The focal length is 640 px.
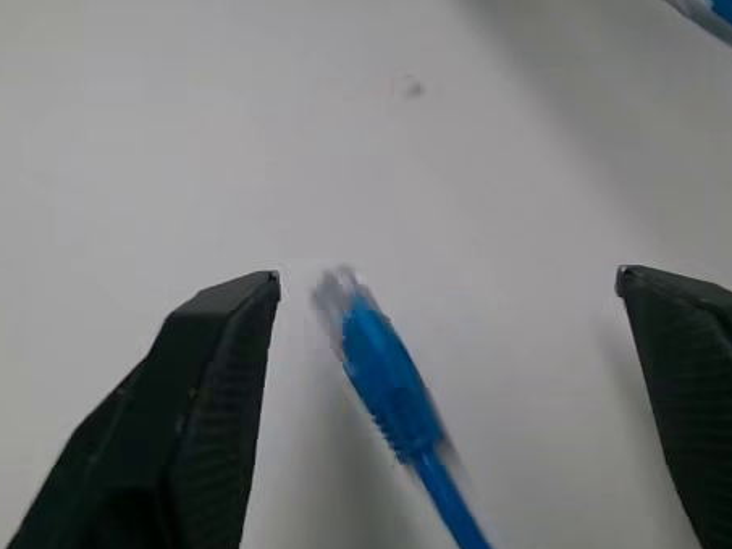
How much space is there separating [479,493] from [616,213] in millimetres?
73

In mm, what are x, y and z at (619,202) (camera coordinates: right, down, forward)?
(62, -18, 153)

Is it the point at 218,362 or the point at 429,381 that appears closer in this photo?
the point at 218,362

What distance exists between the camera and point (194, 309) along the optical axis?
0.08 meters

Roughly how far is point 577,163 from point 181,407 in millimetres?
124

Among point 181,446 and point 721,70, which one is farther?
point 721,70

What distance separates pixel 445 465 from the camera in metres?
0.13

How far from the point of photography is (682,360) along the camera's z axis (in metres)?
0.08

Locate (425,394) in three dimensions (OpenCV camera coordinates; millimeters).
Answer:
(12, 24, 132)

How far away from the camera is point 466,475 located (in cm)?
12.6

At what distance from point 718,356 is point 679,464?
1.9 centimetres

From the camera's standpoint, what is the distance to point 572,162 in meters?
0.16

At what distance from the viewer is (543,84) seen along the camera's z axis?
0.17 meters

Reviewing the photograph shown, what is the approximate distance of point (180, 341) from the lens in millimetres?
74

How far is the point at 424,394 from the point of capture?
0.13m

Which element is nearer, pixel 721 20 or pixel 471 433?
pixel 471 433

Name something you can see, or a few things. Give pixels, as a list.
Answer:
- blue Ethernet cable (382, 365)

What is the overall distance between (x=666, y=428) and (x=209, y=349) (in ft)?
0.21
